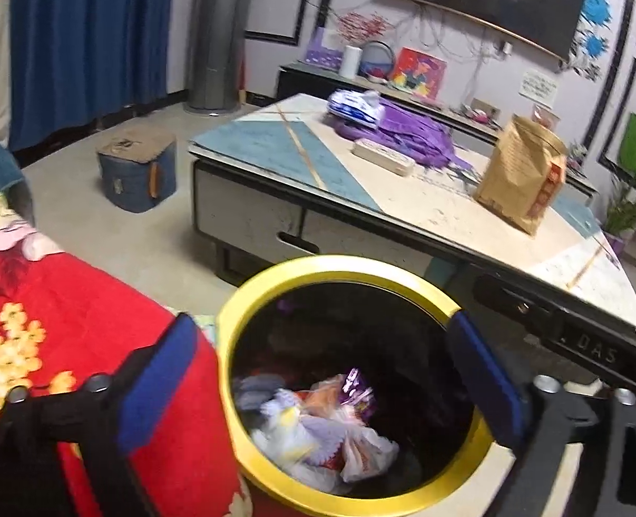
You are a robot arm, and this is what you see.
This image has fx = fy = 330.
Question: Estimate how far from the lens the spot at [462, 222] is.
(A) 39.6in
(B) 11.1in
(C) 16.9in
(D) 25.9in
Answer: D

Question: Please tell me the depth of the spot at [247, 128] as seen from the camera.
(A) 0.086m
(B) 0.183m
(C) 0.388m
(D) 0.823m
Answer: D

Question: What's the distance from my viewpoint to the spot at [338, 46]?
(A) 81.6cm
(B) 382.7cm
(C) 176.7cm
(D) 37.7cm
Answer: C

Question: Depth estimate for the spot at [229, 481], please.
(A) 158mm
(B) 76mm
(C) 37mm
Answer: A

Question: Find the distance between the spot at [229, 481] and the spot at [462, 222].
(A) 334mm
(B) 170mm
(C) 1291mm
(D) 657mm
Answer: D

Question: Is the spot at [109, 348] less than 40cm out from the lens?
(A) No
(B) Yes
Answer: B

